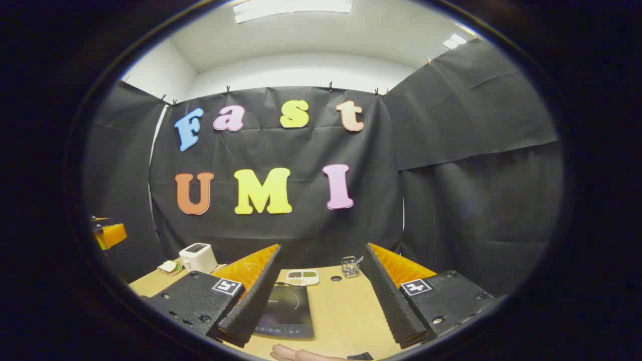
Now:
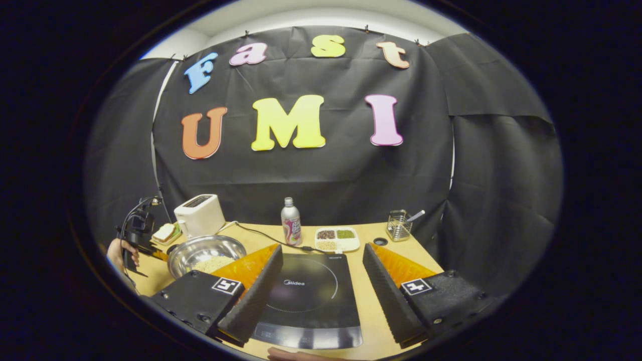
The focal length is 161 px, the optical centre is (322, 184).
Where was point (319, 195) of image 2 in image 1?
[289, 248]
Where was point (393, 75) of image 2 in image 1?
[349, 139]
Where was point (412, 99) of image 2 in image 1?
[364, 161]
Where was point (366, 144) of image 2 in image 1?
[324, 208]
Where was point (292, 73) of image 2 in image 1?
[264, 145]
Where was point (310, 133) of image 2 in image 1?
[280, 202]
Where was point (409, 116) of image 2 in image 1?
[360, 179]
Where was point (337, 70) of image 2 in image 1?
[301, 142]
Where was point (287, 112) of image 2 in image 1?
[261, 183]
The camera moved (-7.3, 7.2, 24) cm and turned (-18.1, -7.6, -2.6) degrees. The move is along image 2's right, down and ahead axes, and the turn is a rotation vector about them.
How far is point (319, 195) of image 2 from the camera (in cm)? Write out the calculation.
In image 1: (289, 248)
Lens distortion: too large to triangulate
Estimated depth ≈ 77.5 cm
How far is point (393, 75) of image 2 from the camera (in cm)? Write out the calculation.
In image 1: (349, 139)
Lens distortion: too large to triangulate
Estimated depth ≈ 62.8 cm
